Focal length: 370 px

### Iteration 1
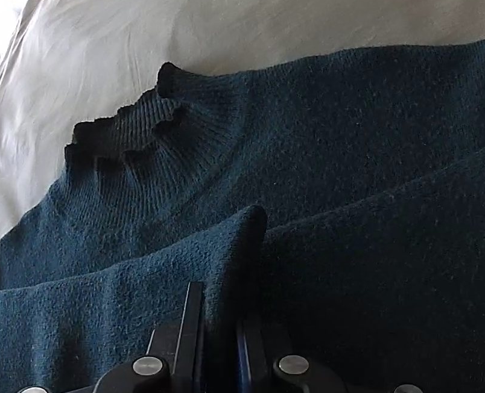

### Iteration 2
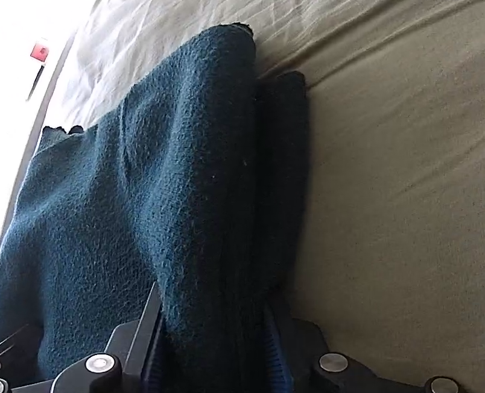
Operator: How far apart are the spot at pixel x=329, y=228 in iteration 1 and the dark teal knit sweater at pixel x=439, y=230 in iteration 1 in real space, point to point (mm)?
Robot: It's about 42 millimetres.
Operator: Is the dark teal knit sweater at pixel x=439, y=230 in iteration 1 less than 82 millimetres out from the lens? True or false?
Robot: False.
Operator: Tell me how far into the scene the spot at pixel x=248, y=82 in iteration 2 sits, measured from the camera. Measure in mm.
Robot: I'd estimate 138 millimetres.
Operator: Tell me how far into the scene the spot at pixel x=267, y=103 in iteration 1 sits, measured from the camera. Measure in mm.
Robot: 173 millimetres from the camera.
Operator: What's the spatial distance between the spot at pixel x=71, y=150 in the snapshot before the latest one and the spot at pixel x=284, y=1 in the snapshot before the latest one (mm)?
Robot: I get 177 millimetres.
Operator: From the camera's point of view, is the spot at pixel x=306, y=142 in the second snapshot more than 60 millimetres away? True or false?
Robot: True.
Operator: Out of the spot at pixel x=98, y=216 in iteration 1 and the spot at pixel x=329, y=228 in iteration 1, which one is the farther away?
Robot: The spot at pixel x=98, y=216 in iteration 1 is more distant.
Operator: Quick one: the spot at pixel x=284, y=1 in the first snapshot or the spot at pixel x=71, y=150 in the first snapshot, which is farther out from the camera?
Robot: The spot at pixel x=71, y=150 in the first snapshot, it's more distant.
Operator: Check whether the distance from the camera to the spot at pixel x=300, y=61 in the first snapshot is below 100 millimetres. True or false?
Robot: False.
